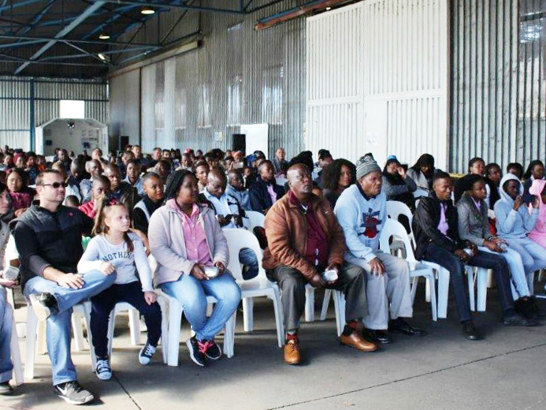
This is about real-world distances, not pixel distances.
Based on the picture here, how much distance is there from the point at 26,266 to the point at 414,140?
823 centimetres

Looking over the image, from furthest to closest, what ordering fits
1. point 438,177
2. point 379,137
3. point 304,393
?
point 379,137 → point 438,177 → point 304,393

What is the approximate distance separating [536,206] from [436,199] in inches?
48.0

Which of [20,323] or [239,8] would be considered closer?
[20,323]

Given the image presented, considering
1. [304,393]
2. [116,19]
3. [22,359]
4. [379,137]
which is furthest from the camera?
[116,19]

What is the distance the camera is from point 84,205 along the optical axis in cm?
575

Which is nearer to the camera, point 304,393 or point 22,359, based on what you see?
point 304,393

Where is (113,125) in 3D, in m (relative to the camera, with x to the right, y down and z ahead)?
(-6.75, -3.36, 29.45)

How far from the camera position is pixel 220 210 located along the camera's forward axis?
19.9ft

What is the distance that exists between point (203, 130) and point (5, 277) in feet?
51.9

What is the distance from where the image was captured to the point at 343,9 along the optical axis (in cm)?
1293

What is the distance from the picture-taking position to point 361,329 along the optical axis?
4.78 meters

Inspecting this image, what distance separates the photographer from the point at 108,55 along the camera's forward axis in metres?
29.3

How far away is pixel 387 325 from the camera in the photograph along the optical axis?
190 inches

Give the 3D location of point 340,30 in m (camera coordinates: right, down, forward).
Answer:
(1.28, -3.30, 13.00)

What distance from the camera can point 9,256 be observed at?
432cm

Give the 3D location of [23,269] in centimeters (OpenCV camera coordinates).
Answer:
(-149, 38, 417)

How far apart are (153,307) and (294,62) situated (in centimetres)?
1117

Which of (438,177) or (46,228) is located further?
(438,177)

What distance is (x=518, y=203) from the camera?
599 centimetres

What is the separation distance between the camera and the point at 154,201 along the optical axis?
544 centimetres

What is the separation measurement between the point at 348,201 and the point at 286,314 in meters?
1.06

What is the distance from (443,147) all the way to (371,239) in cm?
588
